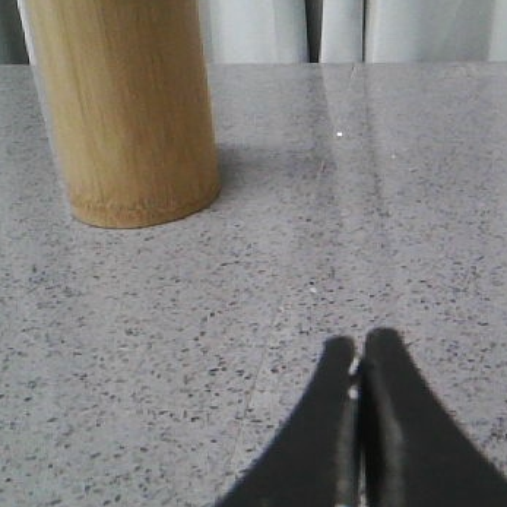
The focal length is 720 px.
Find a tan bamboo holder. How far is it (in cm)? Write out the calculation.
Pixel: (117, 28)
Endpoints: (46, 97), (204, 75)
Span in pixels = √((204 - 46)² + (97 - 75)²) = 160 px
Physical span ≈ 7.5 cm
Distance from the camera = focal length · physical span / span in pixels = 720 · 7.5 / 160 = 33.8 cm
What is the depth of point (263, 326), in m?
0.286
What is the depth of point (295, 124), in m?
0.515
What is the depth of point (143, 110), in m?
0.343
